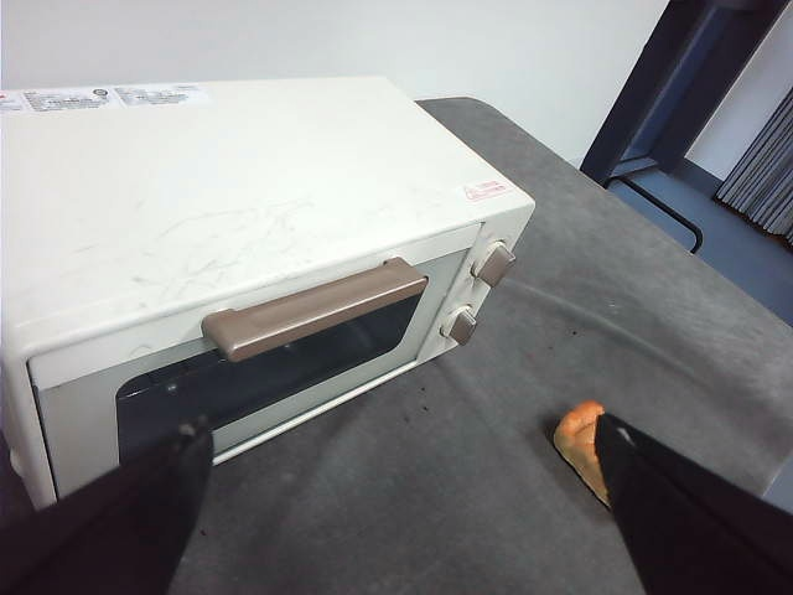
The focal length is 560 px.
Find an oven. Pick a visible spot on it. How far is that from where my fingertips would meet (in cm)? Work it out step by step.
Where the fingertips would meet: pixel (410, 433), depth: about 12.3 cm
Oven: pixel (248, 212), depth: about 32.6 cm
Ahead = object depth - fingertip depth = 32.6 - 12.3 = 20.3 cm
Right of the fingertips: about -9.2 cm
Down from the fingertips: about -7.9 cm
Distance = sqrt(ahead^2 + right^2 + down^2) = sqrt(20.3^2 + (-9.2)^2 + (-7.9)^2) = 23.6 cm
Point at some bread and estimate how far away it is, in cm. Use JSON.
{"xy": [580, 440], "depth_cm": 51.9}
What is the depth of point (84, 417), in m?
0.28
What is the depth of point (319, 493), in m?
0.43
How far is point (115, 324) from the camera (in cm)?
24.7
